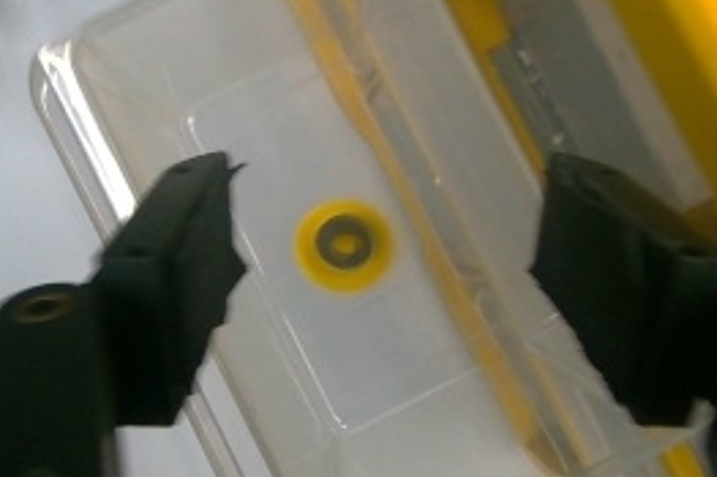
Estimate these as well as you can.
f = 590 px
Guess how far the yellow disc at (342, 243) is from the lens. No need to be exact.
40 cm

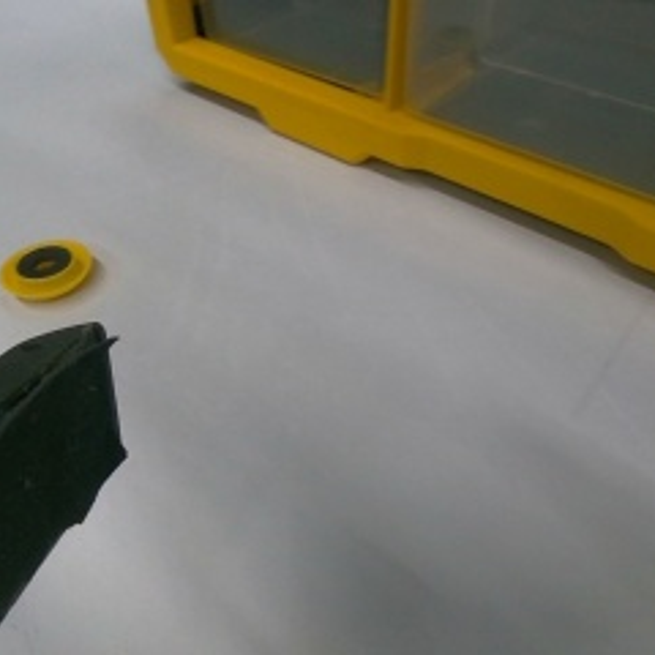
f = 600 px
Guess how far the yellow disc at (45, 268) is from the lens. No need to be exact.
20 cm

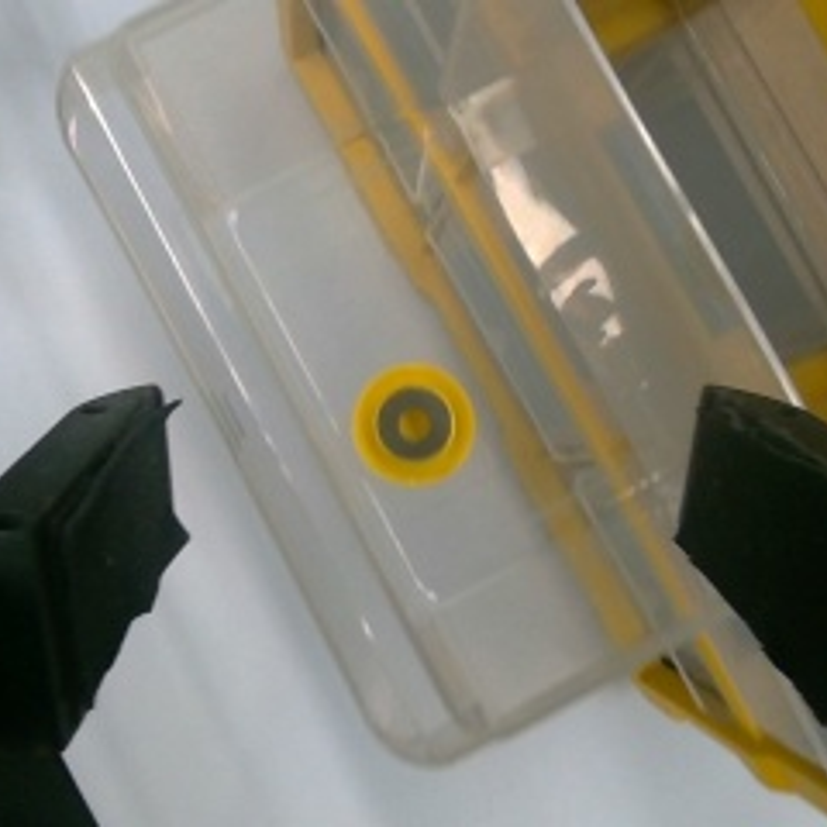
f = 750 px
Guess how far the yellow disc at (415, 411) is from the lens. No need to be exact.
40 cm

